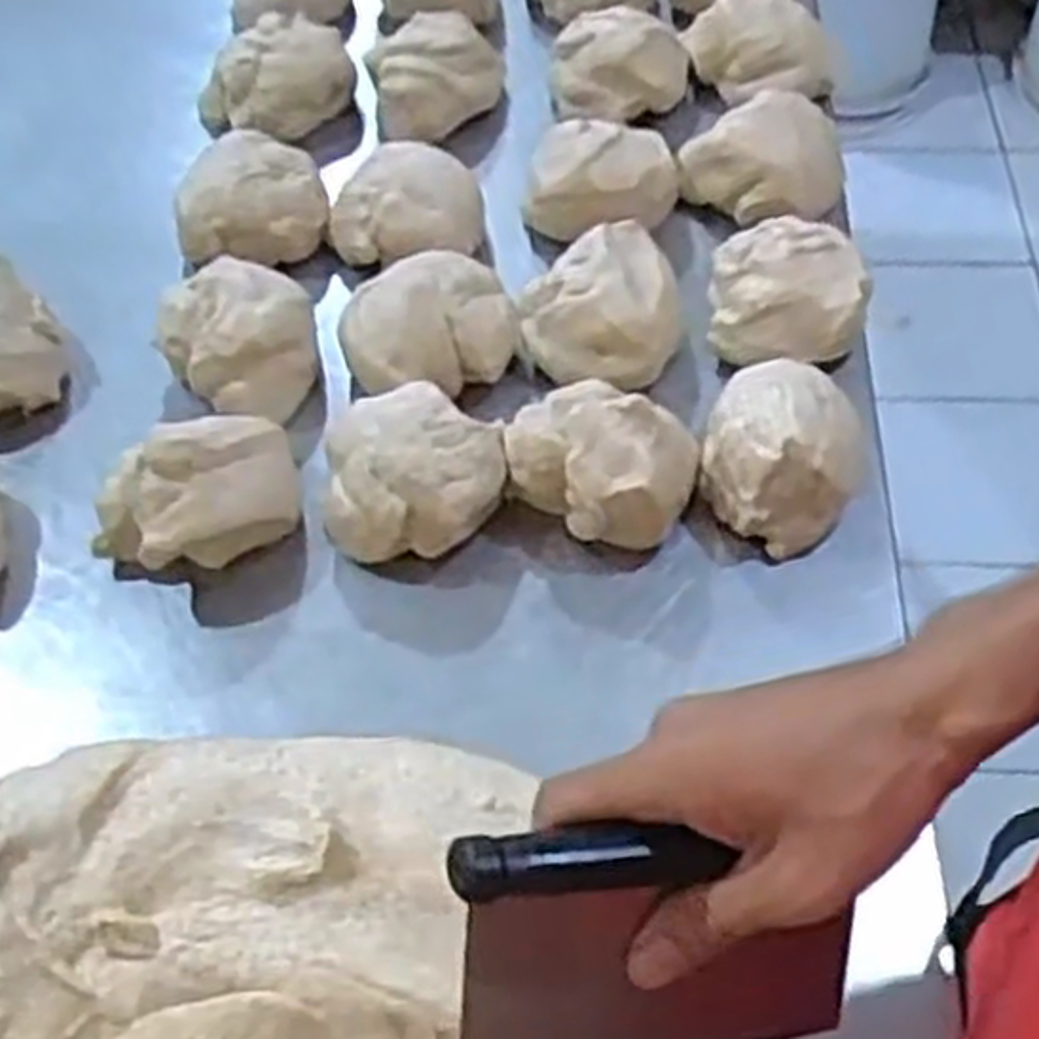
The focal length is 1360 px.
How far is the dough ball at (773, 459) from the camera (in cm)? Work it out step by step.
Edge pixels: (783, 358), (783, 561)
Real size ≈ 10.9 cm
Size in the image = 561 − 358 = 203 px
Distance = focal length × real size ÷ size in the image = 1360 × 10.9 ÷ 203 = 73.0 cm
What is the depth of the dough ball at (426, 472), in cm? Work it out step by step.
Edge pixels: (328, 469), (507, 469)
Real size ≈ 9.6 cm
Size in the image = 507 − 328 = 179 px
Distance = focal length × real size ÷ size in the image = 1360 × 9.6 ÷ 179 = 72.9 cm
